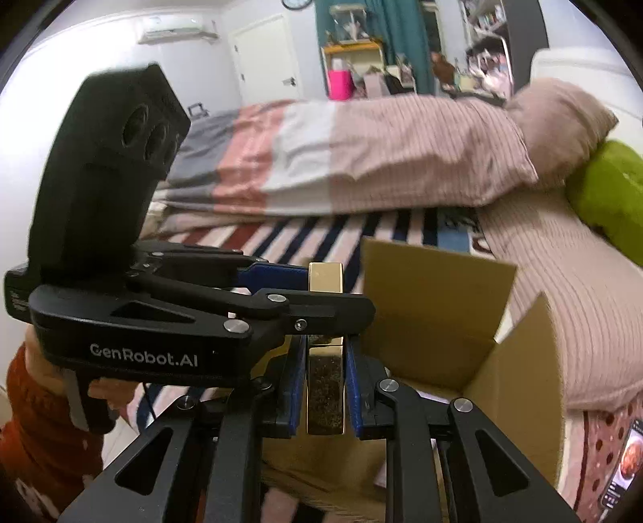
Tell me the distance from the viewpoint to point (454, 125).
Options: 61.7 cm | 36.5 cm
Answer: 36.5 cm
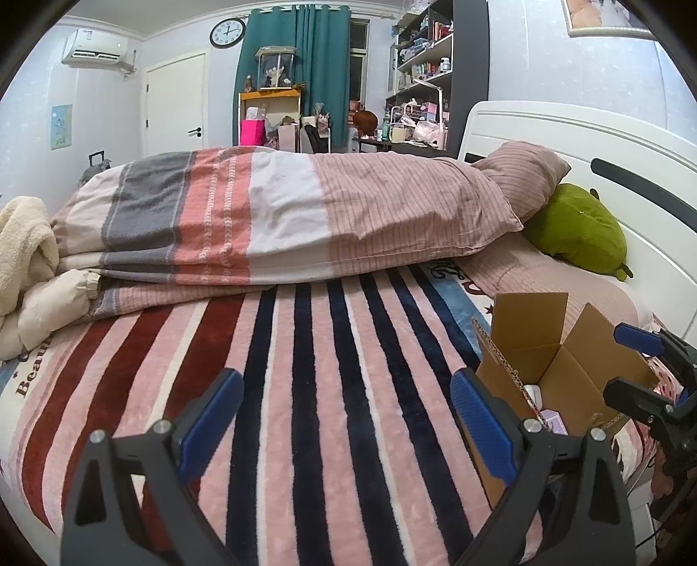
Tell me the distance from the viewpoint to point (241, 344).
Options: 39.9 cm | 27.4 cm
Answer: 39.9 cm
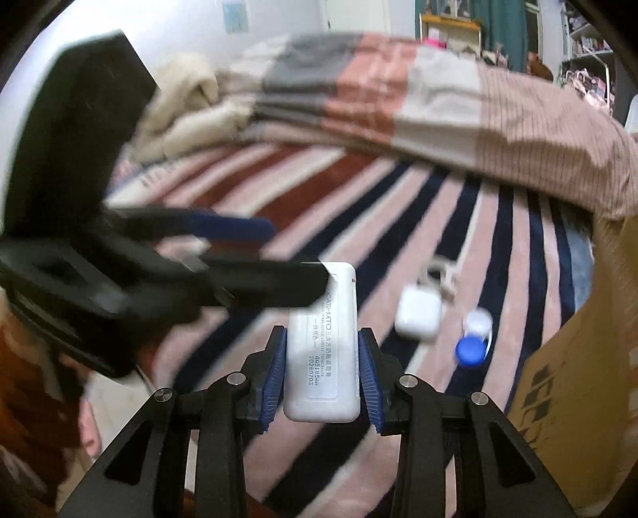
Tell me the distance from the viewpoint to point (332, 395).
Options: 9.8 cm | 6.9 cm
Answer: 9.8 cm
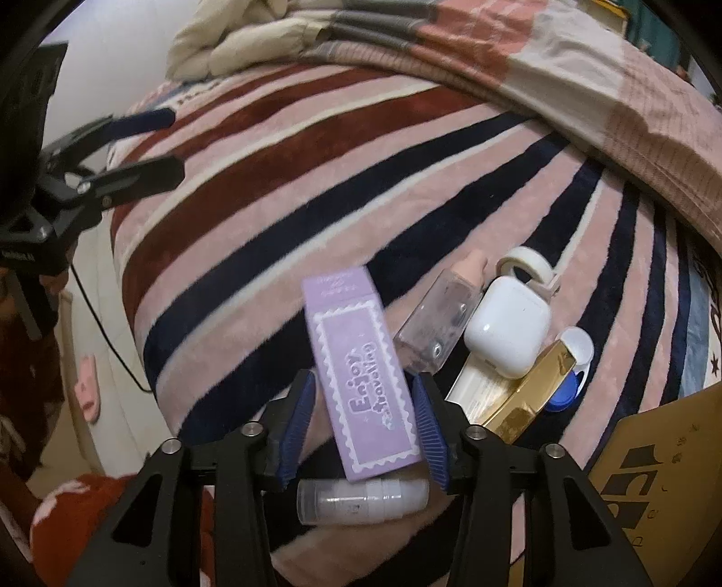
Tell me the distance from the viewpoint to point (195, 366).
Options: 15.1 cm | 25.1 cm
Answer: 15.1 cm
